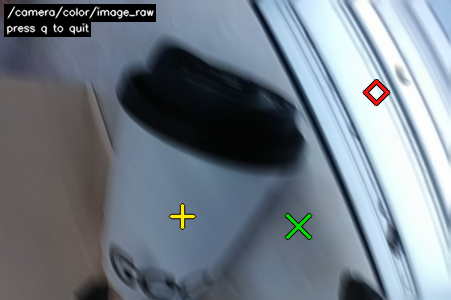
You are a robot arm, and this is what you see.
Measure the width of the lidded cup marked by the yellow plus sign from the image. 0.072 m
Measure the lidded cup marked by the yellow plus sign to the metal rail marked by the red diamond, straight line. 0.119 m
